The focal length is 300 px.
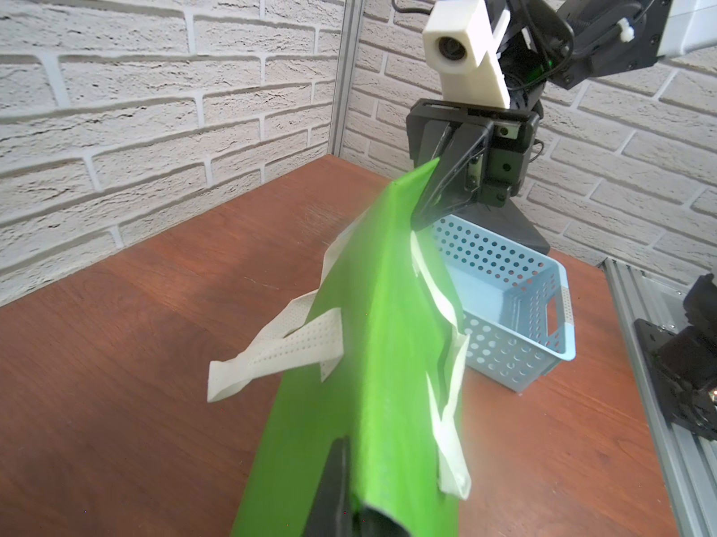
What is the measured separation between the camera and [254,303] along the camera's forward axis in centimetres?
39.8

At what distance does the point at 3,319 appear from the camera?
31.8cm

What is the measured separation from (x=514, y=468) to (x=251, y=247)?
436 mm

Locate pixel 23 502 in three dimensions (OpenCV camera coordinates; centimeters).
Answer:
(-24.9, 16.2, 21.5)

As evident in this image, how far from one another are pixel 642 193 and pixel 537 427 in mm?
571

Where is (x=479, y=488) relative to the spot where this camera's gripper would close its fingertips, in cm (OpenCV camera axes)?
(11.6, 14.3, 18.9)

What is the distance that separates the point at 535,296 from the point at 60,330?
0.606 metres

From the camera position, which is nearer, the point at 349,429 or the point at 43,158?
the point at 349,429

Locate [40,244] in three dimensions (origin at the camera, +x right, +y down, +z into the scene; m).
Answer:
(-0.384, -0.028, 0.360)

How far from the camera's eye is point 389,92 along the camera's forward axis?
770mm

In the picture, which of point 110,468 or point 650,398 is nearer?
point 110,468

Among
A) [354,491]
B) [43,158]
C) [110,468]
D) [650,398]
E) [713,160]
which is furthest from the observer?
[713,160]

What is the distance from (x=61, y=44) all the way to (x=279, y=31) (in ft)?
1.143

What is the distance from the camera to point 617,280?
0.637 m

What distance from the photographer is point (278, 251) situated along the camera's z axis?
0.488m

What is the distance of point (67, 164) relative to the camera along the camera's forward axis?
1.162 ft

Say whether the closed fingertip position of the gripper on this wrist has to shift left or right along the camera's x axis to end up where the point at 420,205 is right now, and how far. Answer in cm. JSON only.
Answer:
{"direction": "right", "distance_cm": 4.4}

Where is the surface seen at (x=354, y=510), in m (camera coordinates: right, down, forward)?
(-0.001, 0.049, 0.064)

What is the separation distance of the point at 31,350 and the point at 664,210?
103.0 cm

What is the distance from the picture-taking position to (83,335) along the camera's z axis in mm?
320

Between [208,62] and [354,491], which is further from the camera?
[208,62]

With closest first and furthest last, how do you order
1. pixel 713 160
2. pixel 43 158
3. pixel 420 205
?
pixel 420 205 < pixel 43 158 < pixel 713 160

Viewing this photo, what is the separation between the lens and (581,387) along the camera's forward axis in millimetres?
406

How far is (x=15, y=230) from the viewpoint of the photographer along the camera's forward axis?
1.098ft

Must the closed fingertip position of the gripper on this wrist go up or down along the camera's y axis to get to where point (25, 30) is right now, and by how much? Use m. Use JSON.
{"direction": "up", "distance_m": 0.264}

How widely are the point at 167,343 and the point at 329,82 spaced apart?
0.671 metres

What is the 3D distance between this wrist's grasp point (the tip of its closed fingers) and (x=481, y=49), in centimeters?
21.4
